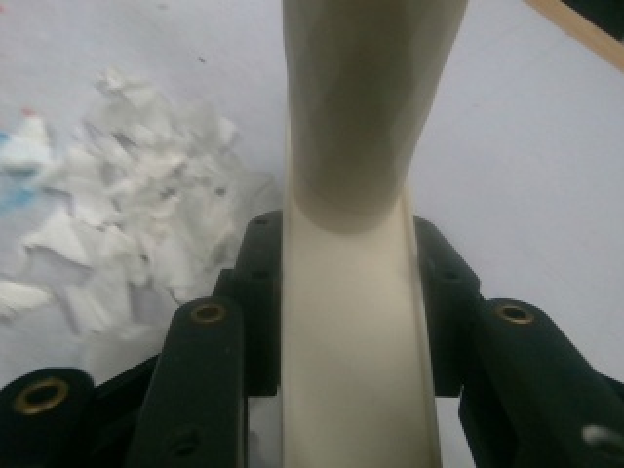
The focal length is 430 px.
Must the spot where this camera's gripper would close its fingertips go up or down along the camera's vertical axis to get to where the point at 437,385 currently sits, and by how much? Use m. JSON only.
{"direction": "down", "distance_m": 0.023}

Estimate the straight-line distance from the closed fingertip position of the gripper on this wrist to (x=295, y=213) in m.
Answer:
0.023

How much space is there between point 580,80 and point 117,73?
0.991ft

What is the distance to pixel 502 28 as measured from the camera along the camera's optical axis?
1.024 ft

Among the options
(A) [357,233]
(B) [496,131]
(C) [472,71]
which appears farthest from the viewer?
(C) [472,71]

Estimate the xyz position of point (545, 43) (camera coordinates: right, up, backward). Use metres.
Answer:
(0.173, 0.142, -0.316)

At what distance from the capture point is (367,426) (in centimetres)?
7.1

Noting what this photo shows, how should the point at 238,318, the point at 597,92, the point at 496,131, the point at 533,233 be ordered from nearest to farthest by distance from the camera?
the point at 238,318 → the point at 533,233 → the point at 496,131 → the point at 597,92

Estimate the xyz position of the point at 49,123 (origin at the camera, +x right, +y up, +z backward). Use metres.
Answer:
(-0.109, 0.046, -0.173)

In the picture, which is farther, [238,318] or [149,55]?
[149,55]

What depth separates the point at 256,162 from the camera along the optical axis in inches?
7.47

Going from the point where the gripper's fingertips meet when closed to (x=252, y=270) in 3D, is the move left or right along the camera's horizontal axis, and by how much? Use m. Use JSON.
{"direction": "left", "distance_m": 0.018}

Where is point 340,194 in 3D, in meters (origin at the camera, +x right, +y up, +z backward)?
(0.006, 0.008, -0.087)

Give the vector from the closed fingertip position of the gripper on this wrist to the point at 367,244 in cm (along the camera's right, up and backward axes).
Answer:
(0.5, 0.4, 2.2)

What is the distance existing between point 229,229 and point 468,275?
0.342 feet

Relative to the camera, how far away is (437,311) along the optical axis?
80 mm

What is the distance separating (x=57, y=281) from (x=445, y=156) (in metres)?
0.187

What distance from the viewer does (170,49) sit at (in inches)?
8.39

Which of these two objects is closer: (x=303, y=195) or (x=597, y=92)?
(x=303, y=195)

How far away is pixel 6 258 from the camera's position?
14.2 cm

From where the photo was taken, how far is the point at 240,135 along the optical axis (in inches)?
7.71

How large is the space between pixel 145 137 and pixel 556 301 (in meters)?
0.197

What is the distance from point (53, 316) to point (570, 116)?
0.307 meters

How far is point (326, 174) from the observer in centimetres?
8.4

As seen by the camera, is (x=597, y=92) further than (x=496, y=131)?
Yes

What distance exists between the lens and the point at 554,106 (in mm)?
278

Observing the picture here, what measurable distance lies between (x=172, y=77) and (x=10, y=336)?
133mm
